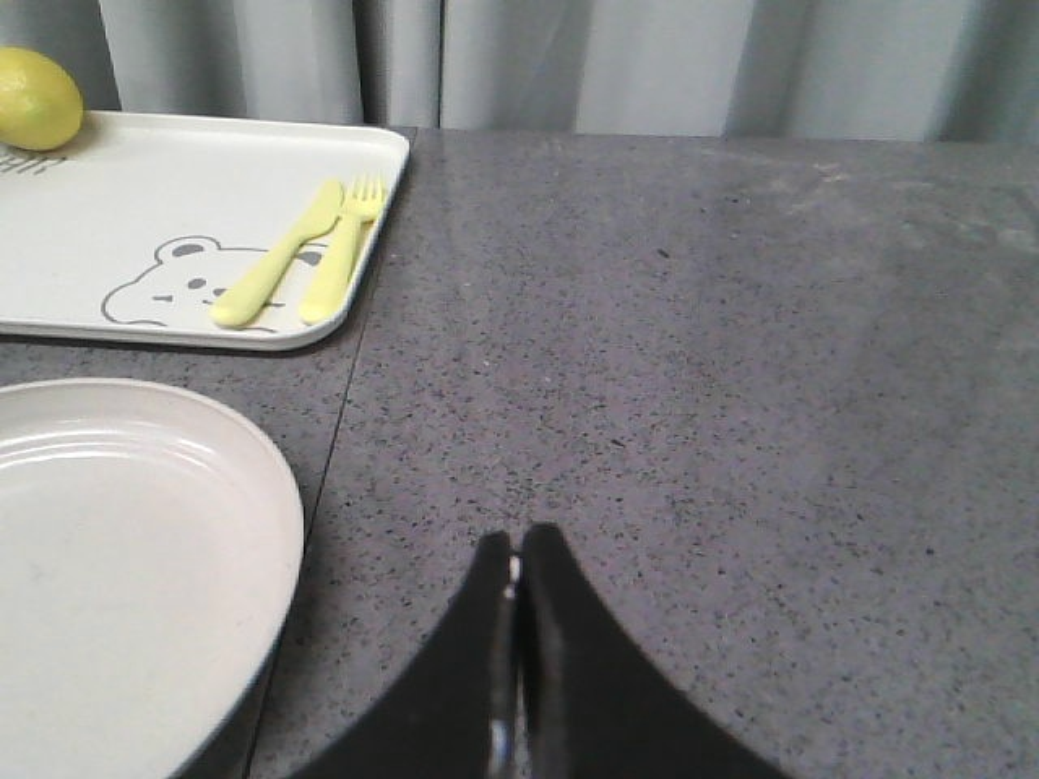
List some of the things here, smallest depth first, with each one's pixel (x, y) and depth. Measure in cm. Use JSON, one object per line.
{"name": "white plate", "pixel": [151, 536], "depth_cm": 30.2}
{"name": "white tray", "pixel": [127, 231], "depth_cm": 47.2}
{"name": "yellow fork", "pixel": [364, 202], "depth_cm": 50.1}
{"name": "yellow lemon", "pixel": [41, 107], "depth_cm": 51.9}

